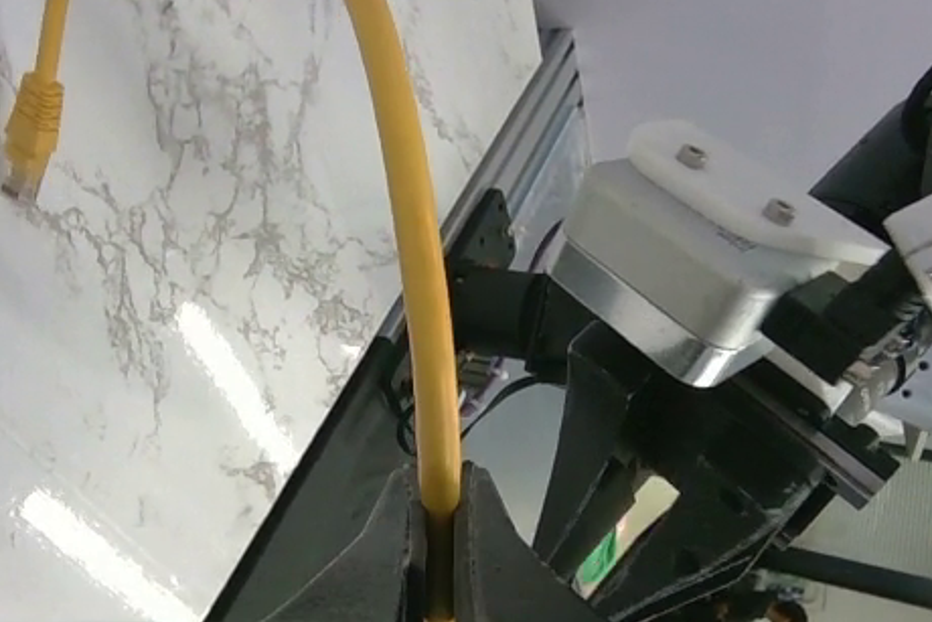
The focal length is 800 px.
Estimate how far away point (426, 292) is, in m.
0.110
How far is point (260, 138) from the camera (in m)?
0.379
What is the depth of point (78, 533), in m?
0.319
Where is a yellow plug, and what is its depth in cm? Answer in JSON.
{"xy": [39, 106], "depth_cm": 26.4}
